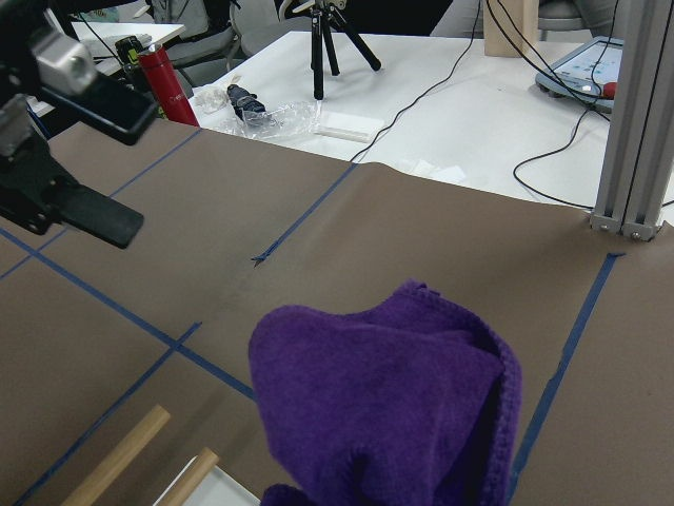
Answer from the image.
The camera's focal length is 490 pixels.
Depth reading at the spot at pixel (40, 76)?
about 9.6 in
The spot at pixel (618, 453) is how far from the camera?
about 16.0 in
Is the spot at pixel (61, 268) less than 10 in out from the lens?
no
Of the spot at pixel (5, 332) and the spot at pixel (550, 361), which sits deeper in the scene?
the spot at pixel (5, 332)
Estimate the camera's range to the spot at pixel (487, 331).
about 7.1 in
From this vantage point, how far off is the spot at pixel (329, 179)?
about 30.9 in
